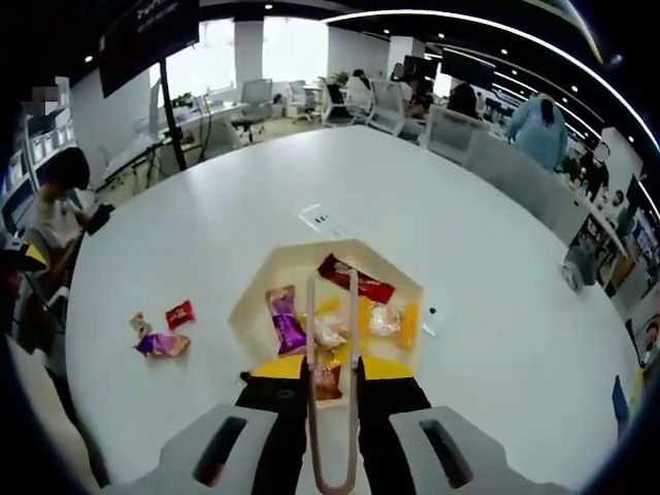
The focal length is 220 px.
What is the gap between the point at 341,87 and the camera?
2.969m

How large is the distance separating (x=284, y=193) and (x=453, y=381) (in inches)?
16.93

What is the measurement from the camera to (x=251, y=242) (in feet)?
1.070

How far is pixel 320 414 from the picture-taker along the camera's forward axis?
17.2 cm

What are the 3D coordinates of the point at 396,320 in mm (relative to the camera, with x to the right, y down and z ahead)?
(67, 70, 219)

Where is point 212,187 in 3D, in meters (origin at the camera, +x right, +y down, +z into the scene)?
(-0.289, -0.161, 0.448)

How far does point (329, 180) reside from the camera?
0.471 meters

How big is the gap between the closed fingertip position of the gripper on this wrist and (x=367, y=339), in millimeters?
106

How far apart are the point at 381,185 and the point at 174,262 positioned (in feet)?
1.459

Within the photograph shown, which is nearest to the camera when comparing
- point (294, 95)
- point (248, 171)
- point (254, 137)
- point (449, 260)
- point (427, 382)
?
point (427, 382)

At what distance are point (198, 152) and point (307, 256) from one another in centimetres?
360.4

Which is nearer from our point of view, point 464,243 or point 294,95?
point 464,243

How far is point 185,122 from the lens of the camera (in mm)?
1331

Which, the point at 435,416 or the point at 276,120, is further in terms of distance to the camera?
the point at 276,120

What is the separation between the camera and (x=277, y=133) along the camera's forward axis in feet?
10.374

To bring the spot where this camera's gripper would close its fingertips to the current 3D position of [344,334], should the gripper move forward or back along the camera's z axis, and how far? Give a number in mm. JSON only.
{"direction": "forward", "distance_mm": 68}

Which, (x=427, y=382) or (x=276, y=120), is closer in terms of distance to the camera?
(x=427, y=382)

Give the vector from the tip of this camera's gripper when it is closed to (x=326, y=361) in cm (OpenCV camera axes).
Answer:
(-1.8, 4.8, 6.4)

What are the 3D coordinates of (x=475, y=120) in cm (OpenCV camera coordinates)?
(94.0, -88.9, 101.0)

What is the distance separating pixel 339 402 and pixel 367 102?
3.470 metres

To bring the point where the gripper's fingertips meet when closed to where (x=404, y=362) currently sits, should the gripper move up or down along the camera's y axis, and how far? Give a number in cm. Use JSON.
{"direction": "down", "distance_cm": 5.6}

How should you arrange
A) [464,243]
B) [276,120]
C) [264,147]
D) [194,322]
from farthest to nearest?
[276,120]
[264,147]
[464,243]
[194,322]

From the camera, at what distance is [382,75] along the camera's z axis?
4.634 meters

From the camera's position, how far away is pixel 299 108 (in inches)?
145.86

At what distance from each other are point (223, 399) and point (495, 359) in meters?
0.331

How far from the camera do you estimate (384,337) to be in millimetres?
223

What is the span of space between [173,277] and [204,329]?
4.47 inches
